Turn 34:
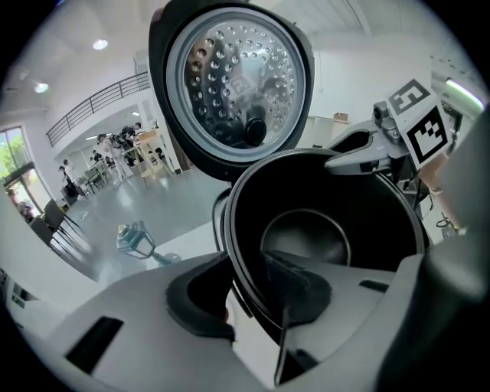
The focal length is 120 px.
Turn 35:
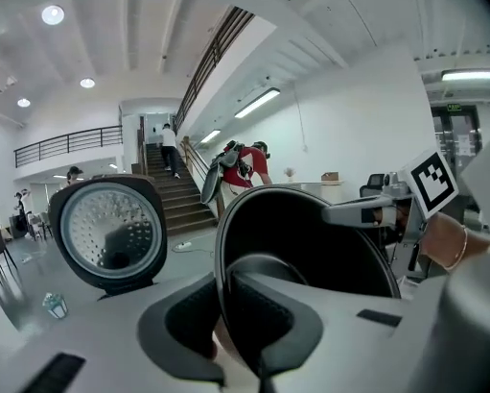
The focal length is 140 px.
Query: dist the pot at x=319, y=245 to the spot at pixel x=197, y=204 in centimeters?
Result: ~308.6cm
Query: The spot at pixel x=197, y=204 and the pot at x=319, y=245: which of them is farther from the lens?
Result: the spot at pixel x=197, y=204
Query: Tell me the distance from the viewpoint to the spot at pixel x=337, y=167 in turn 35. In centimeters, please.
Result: ~210.3cm
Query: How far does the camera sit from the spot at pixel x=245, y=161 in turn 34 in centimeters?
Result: ~19.0cm
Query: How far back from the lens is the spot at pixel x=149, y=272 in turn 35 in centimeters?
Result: ~28.2cm
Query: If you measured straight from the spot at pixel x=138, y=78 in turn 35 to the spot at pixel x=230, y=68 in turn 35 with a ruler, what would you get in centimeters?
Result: ~514.1cm
